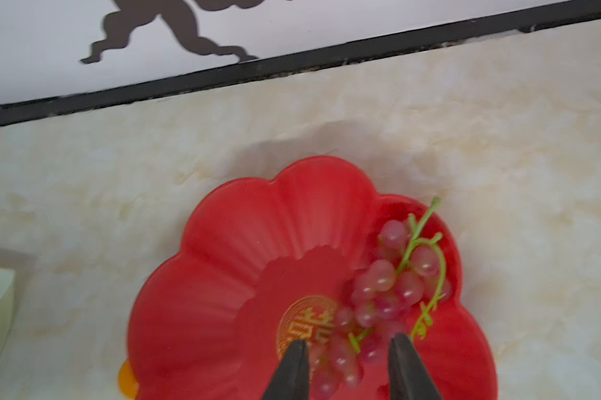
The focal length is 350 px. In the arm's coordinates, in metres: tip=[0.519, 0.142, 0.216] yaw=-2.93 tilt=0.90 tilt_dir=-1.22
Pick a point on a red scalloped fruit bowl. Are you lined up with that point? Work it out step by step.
Red scalloped fruit bowl: at (276, 239)
Spot straight below the gripper: (389, 334)
Offset right in the picture ≈ -0.091 m
Offset up in the picture ≈ 0.070 m
Picture right, in the arm's axes = (cos(yaw), sin(yaw)) = (cos(-2.93), sin(-2.93)) = (-0.978, -0.210)
Picture up, in the arm's axes = (-sin(yaw), cos(yaw)) = (0.210, -0.978)
Move = offset right × picture right + offset up × picture up = -0.091 × (-0.978, -0.210) + 0.070 × (0.210, -0.978) = (0.104, -0.049) m
New position = tip + move = (0.519, 0.142) + (0.104, -0.049) = (0.623, 0.093) m
Distance to move = √(0.104² + (-0.049)²) = 0.115 m
Lined up (within 0.02 m)? 0.115 ≥ 0.02, so no
